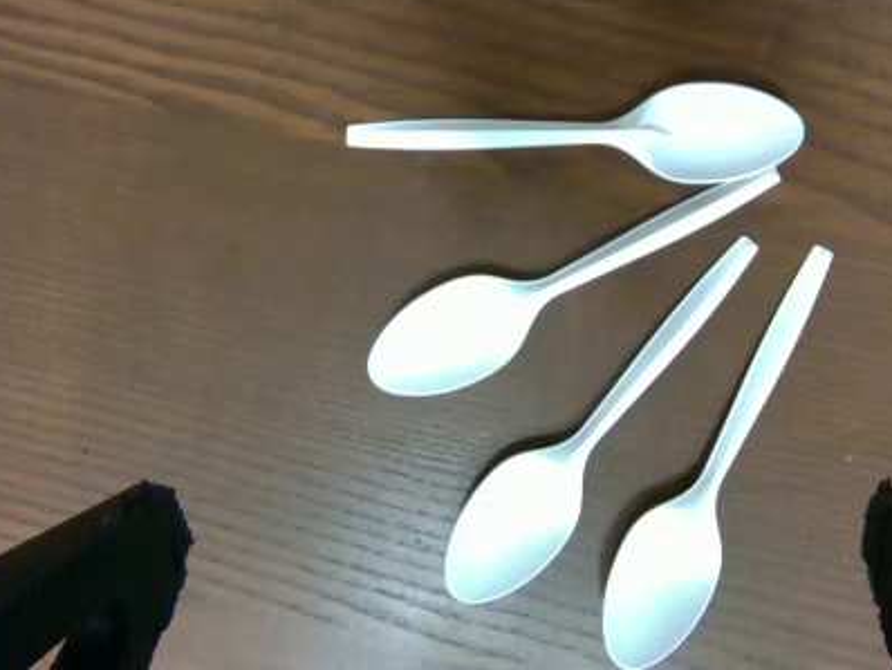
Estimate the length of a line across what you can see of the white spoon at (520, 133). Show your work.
Real size ≈ 17.0 cm
Edge pixels: (348, 133), (803, 133)
Apparent size = 803 − 348 = 455 px
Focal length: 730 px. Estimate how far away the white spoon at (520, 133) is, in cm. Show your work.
Depth = focal length × real size ÷ apparent size = 730 × 17.0 ÷ 455 = 27.3 cm
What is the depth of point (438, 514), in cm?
27.5
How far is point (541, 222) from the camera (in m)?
0.28
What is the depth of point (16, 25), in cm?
28.3
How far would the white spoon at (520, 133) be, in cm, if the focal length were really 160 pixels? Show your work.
Depth = focal length × real size ÷ apparent size = 160 × 17.0 ÷ 455 = 6.0 cm
